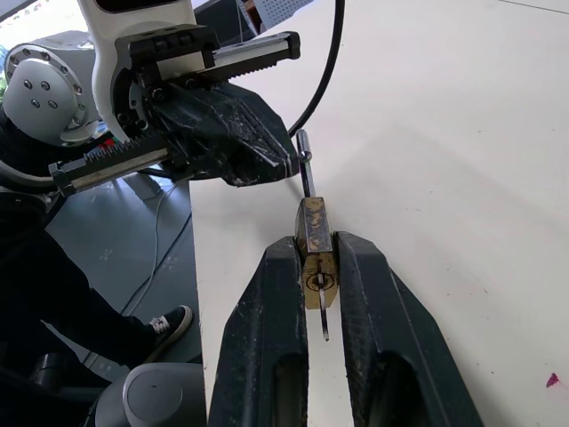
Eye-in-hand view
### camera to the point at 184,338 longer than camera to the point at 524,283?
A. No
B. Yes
B

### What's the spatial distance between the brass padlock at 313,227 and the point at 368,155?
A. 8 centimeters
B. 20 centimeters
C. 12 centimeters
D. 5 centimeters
B

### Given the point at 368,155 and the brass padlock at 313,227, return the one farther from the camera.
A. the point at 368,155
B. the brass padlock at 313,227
A

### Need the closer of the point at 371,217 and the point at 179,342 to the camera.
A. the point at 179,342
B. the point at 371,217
B

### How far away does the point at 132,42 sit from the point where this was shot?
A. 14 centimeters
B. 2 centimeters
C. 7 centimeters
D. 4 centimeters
A

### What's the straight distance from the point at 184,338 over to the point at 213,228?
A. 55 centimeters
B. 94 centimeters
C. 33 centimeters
B

